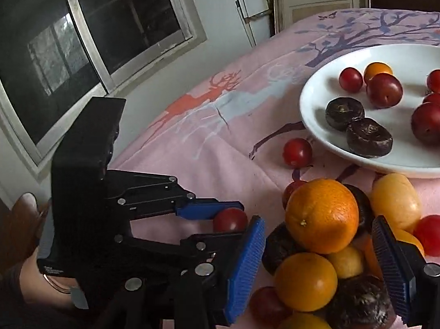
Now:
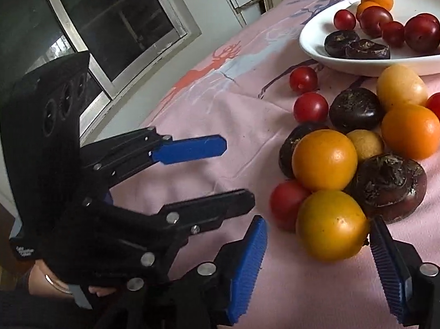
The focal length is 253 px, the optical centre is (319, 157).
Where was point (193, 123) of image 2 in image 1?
[180, 167]
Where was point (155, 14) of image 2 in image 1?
[165, 9]
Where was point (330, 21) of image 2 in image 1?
[335, 77]
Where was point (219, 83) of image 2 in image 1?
[212, 122]
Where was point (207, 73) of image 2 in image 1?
[201, 104]
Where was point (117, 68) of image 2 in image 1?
[117, 62]
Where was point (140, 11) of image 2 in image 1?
[150, 4]
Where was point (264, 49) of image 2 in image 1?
[263, 90]
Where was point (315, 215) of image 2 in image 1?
out of view
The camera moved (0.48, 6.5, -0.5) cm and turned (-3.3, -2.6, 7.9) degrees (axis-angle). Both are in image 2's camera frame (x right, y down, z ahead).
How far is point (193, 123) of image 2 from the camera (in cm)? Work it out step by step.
Match in image 1: (180, 167)
Lens distortion: too large to triangulate
Depth by eye ≈ 30.3 cm
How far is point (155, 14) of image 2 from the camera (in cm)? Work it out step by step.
Match in image 1: (165, 9)
Lens distortion: too large to triangulate
Depth by eye ≈ 103.0 cm
